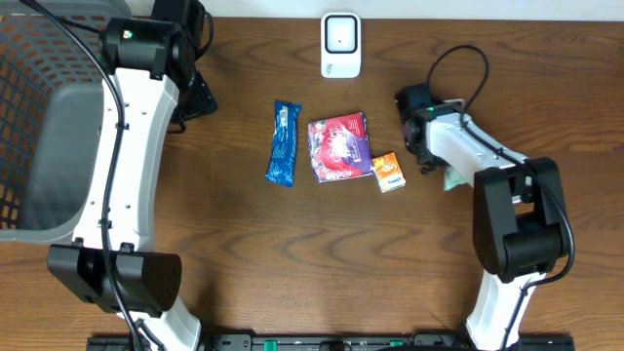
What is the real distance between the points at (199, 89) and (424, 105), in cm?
37.9
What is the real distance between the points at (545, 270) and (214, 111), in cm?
49.3
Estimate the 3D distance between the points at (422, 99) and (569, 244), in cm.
35.2
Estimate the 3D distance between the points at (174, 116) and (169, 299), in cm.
25.8
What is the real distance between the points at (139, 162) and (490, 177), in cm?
37.7
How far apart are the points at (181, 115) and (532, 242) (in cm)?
48.0
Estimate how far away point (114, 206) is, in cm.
42.2
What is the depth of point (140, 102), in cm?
43.9
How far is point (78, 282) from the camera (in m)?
0.432
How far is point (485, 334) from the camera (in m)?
0.648
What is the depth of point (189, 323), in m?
0.657
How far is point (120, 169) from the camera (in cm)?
42.8
